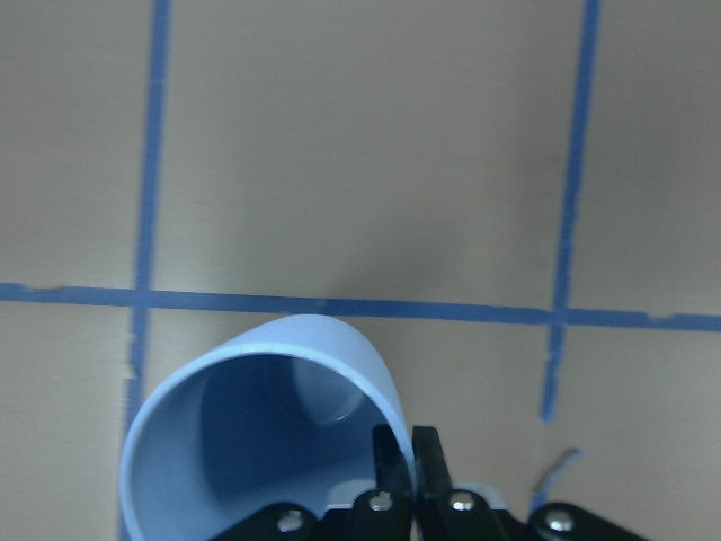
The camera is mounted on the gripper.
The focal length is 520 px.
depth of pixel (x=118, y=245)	29.1 centimetres
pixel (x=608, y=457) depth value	31.4 centimetres
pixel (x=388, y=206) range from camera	29.8 centimetres
